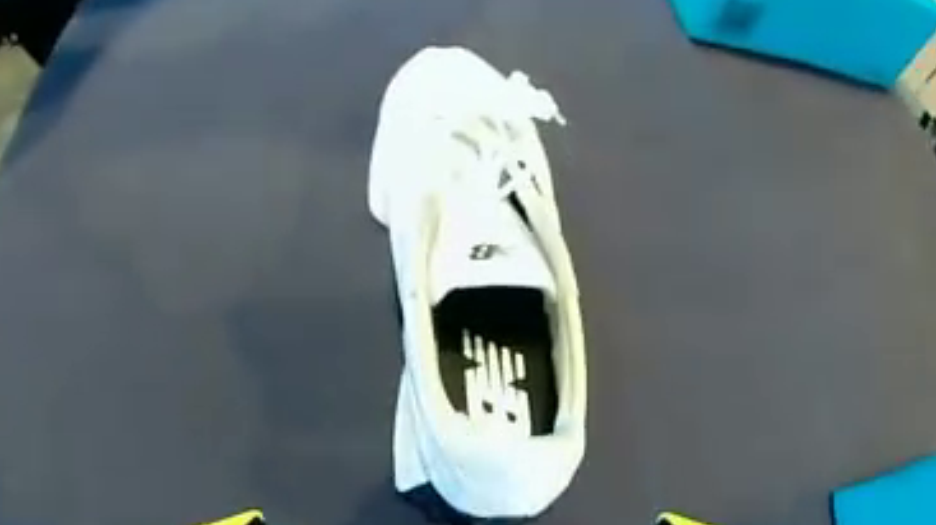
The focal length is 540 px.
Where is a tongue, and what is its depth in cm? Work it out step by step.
Location: (485, 248)
Endpoints: (432, 254), (536, 247)
Apparent size = √((536 − 432)² + (254 − 247)²) = 104 px
Physical size ≈ 4.4 cm
Distance = focal length × physical size ÷ apparent size = 540 × 4.4 ÷ 104 = 22.8 cm
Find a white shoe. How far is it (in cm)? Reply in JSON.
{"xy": [490, 391], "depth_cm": 26.3}
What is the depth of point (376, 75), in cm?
37.6
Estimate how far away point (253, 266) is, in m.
0.32
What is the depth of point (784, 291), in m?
0.34
